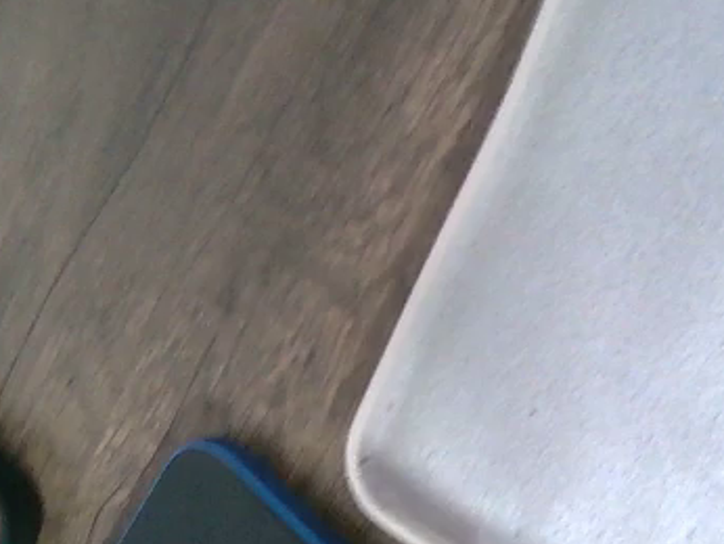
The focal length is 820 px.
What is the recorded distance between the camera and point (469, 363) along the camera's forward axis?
146 millimetres

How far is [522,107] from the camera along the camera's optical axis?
142 mm

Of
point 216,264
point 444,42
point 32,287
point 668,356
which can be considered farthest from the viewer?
point 32,287

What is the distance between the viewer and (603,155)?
13.7 centimetres

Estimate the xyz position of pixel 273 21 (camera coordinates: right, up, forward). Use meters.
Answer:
(-0.018, 0.051, 0.172)

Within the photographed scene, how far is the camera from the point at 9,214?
205 millimetres

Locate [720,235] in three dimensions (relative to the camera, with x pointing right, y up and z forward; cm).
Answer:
(5.8, 0.6, 13.0)

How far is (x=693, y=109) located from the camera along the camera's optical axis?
0.132m

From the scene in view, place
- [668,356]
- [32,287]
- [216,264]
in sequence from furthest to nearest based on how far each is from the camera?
[32,287], [216,264], [668,356]

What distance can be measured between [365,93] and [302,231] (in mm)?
30

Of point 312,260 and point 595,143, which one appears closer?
point 595,143

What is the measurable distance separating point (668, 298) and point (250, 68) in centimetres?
9.6

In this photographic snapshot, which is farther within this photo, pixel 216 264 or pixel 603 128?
pixel 216 264

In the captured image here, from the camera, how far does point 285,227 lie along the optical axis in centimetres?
17.1

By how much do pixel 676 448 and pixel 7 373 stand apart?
0.524 ft

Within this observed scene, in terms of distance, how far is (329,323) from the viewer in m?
0.166

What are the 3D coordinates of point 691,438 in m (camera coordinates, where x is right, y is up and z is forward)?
(0.055, -0.027, 0.131)

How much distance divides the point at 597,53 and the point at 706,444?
0.221 feet

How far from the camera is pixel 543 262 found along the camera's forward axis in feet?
0.463

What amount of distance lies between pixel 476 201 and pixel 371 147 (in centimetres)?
2.8

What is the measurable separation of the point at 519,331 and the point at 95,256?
0.104 m

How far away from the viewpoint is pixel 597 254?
0.137 m

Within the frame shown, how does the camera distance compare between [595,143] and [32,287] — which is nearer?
[595,143]
